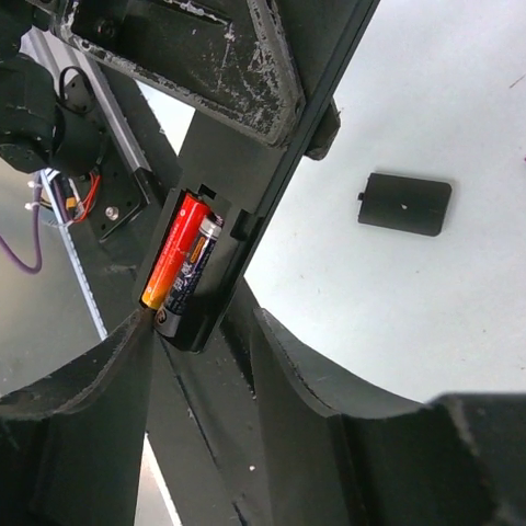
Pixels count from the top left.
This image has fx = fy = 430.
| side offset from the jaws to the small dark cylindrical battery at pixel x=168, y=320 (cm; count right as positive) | -1.2 |
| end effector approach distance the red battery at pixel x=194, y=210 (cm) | 1.9 |
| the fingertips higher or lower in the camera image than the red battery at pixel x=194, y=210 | lower |
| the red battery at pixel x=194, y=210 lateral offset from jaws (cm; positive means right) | -0.2 |
